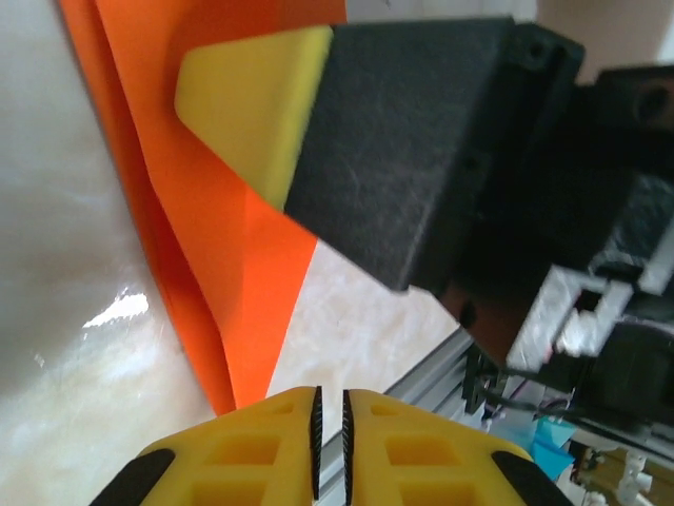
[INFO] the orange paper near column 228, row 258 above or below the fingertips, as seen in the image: above
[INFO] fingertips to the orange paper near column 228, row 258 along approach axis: 4.6 cm
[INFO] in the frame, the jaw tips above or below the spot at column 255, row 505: above
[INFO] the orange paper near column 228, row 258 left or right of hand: left
